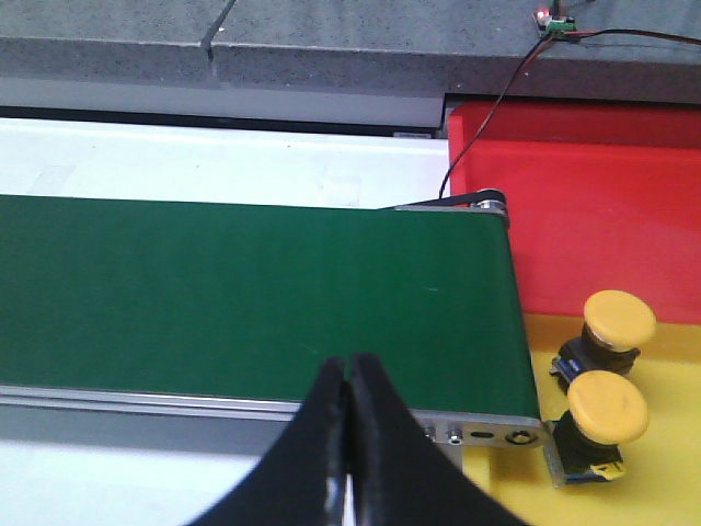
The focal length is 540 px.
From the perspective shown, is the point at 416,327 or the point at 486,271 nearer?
the point at 416,327

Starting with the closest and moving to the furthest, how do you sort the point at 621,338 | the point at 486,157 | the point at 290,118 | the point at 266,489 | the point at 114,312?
1. the point at 266,489
2. the point at 621,338
3. the point at 114,312
4. the point at 486,157
5. the point at 290,118

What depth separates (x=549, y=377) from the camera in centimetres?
36.2

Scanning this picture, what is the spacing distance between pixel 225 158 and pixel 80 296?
0.778ft

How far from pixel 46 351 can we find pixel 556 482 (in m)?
0.295

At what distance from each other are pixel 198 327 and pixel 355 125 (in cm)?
31.1

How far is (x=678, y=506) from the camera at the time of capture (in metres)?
0.303

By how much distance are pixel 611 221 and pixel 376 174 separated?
208 mm

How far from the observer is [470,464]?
29.6 centimetres

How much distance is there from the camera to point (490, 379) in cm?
28.6

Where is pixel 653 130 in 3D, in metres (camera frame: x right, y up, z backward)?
(0.288, 0.112, -0.512)

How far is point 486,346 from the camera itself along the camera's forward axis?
30.0cm

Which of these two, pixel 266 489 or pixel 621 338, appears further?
pixel 621 338

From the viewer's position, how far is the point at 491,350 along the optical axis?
0.299m

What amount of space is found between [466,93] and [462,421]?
1.078 feet

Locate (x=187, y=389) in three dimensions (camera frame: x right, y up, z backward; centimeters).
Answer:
(-8.4, -7.4, -28.6)

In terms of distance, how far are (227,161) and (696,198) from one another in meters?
0.426

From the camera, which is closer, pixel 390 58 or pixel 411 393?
pixel 411 393

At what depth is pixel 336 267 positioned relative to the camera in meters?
0.341

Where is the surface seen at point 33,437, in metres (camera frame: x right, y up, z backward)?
(-0.196, -0.117, -0.340)

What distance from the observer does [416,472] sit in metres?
0.071

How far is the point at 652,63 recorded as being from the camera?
457mm

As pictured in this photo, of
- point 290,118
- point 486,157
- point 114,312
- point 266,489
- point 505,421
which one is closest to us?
point 266,489
